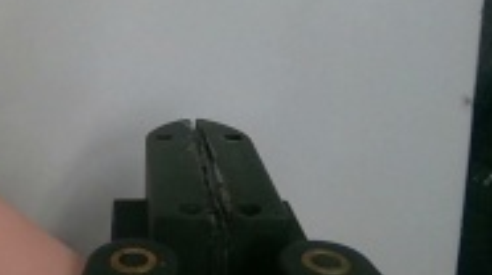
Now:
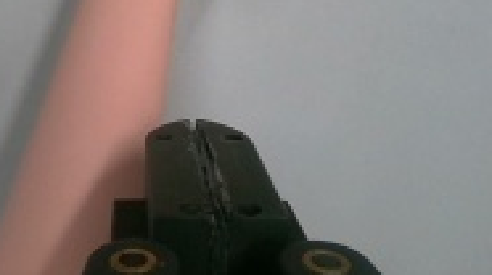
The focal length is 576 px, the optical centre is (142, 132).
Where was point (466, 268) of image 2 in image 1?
out of view
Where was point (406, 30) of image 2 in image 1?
hidden
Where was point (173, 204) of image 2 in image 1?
on the gripper
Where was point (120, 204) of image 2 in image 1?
on the gripper
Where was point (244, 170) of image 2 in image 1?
on the gripper
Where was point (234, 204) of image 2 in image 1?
on the gripper
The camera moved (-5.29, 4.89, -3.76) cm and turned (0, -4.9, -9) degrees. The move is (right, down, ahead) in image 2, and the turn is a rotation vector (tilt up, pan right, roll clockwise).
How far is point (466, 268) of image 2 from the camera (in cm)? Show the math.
Match in image 1: out of view, so can't triangulate
Estimated depth ≈ 14.1 cm
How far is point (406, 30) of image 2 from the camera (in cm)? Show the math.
Match in image 1: hidden, so can't triangulate
Estimated depth ≈ 15.9 cm
